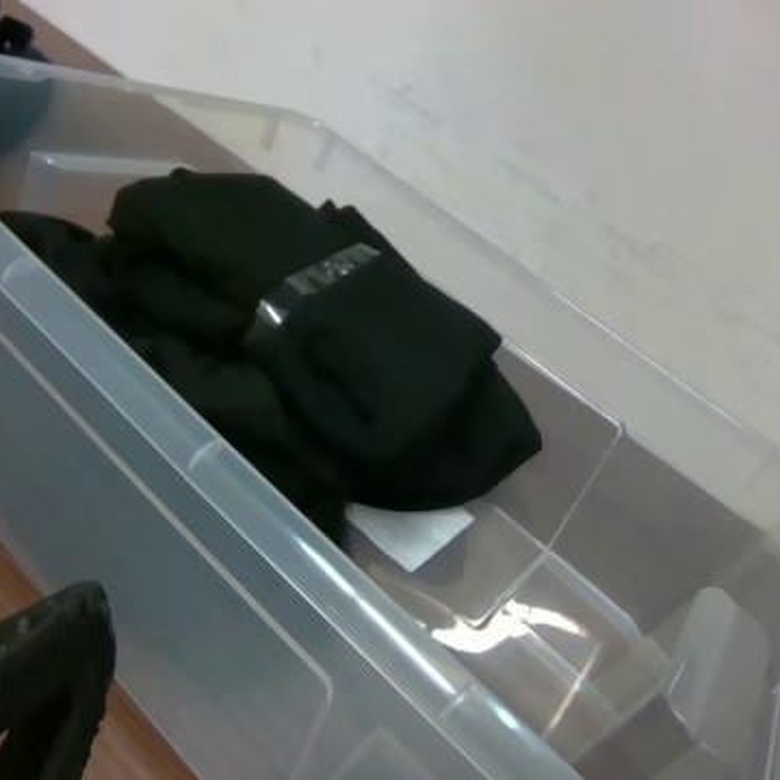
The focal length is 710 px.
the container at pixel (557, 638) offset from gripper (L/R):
5 centimeters right.
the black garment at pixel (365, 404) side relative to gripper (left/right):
Left.
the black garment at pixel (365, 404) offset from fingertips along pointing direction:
20 centimeters.
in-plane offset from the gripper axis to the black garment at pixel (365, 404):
4 centimeters left and 6 centimeters down.
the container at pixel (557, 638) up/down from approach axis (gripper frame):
20 centimeters down.
